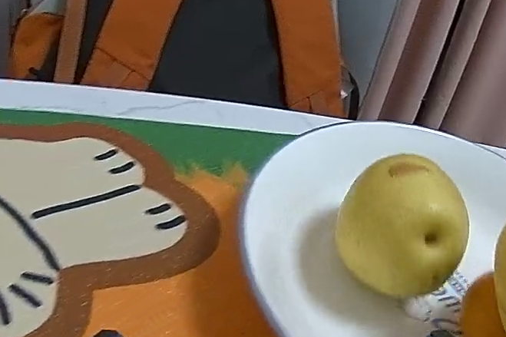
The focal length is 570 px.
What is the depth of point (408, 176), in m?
0.241
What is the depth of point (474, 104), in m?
1.664
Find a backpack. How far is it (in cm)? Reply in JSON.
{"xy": [190, 1], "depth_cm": 55.4}
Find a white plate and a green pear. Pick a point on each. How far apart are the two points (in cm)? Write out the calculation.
White plate: pixel (348, 334), depth ≈ 24.3 cm
Green pear: pixel (404, 223), depth ≈ 23.4 cm
Gap across the image ≈ 5.3 cm
Depth gap = 24.3 - 23.4 = 0.9 cm
Distance = √(gap across the image² + depth gap²) = √(5.3² + 0.9²) = 5.4 cm
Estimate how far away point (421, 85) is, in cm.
157.6
